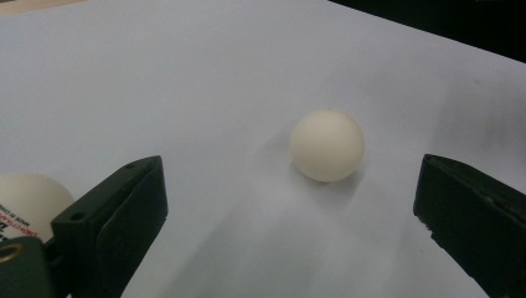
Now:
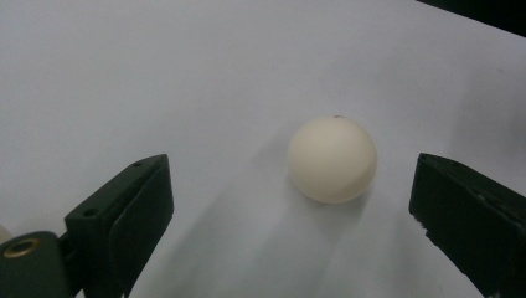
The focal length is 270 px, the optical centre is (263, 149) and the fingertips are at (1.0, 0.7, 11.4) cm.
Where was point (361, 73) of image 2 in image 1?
[354, 84]
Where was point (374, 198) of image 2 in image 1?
[364, 180]
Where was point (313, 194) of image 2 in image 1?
[313, 174]
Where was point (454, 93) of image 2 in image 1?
[436, 100]
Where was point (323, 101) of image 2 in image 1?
[320, 106]
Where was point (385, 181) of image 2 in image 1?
[375, 169]
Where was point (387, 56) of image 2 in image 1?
[378, 70]
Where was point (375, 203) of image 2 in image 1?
[366, 184]
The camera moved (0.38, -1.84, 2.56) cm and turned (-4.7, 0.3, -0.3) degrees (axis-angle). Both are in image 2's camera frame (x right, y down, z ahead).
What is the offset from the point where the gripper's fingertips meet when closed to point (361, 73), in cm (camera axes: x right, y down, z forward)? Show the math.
Same point in image 1: (354, 84)
Lens distortion: small, but there's too little parallax to triangulate reliably
Depth ~ 20.6 cm
Right of the camera = (x - centre x) * depth / focal length = (361 - 263) * 20.6 / 270 = 7.5 cm
Down from the camera = (y - centre y) * depth / focal length = (73 - 149) * 20.6 / 270 = -5.8 cm
From the fingertips = (right, down, depth) - fingertips = (7.5, -5.8, 20.6) - (1.0, 0.7, 11.4) = (6.5, -6.5, 9.2) cm
Would the fingertips close on that exact spot? no
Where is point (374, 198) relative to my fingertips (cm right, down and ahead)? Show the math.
Same point in image 1: (364, 180)
Lens distortion: small
With the camera's turn undone = (364, 180) rotated by (4.7, -0.3, 0.3) degrees = (362, 158)
Shift in y = 158 - 198 = -40 px
Pixels from centre = 158 - 149 = 9 px
Depth = (focal length * move down - pixels from centre * move ahead) / shift = (270 * (-1.84) - 9 * 2.56) / (-40) = (-496.8 - 23.04) / (-40) = -519.84 / (-40) = 13.0 cm
Right of the camera = (x - centre x) * depth / focal length = (374 - 263) * 13.0 / 270 = 5.3 cm
Down from the camera = (y - centre y) * depth / focal length = (198 - 149) * 13.0 / 270 = 2.4 cm
From the fingertips = (right, down, depth) - fingertips = (5.3, 2.4, 13.0) - (1.0, 0.7, 11.4) = (4.3, 1.7, 1.6) cm
Would the fingertips close on that exact spot? no
